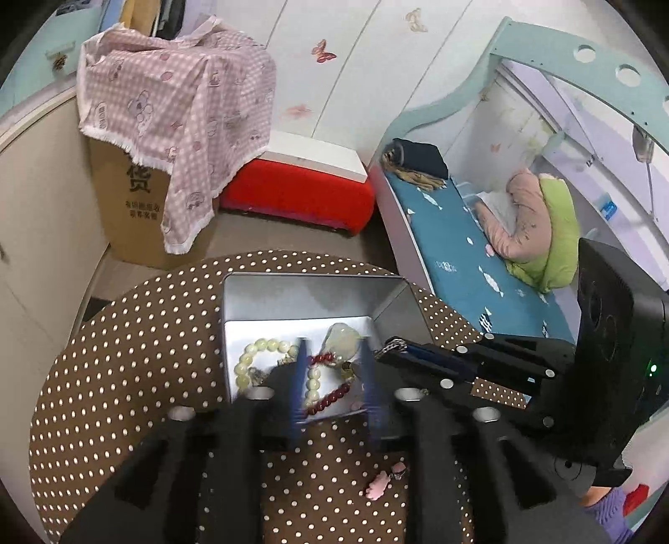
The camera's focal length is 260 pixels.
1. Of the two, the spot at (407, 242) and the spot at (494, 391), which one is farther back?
It would be the spot at (407, 242).
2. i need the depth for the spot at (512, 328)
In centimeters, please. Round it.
Roughly 87 cm.
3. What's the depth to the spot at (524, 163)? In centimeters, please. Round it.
142 cm.
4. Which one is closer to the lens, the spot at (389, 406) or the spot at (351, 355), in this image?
The spot at (389, 406).
